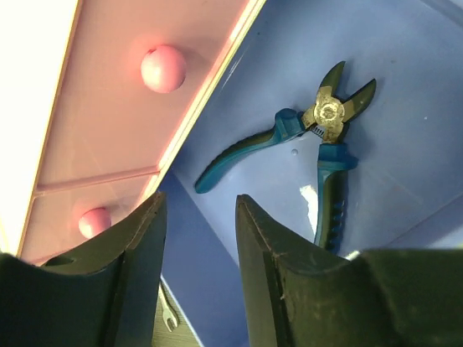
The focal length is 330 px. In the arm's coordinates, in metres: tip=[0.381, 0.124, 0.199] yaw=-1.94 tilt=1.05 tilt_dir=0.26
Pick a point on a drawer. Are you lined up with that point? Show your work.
Drawer: at (52, 233)
Spot straight below the gripper: (308, 178)
Gap right in the image ≈ -0.086 m
Gap up in the image ≈ -0.027 m
Image right, in the arm's axes = (cos(yaw), sin(yaw)) = (cos(-1.94), sin(-1.94)) = (-0.361, -0.933)
Image up, in the arm's axes = (-sin(yaw), cos(yaw)) = (0.933, -0.361)
Move = gap right × image right + gap up × image up = -0.086 × (-0.361, -0.933) + (-0.027) × (0.933, -0.361) = (0.006, 0.090) m
Goal = tip + move = (0.381, 0.124) + (0.006, 0.090) = (0.387, 0.214) m
Length of the move = √(0.006² + 0.090²) = 0.090 m
Lined up (within 0.02 m)? 0.090 ≥ 0.02, so no
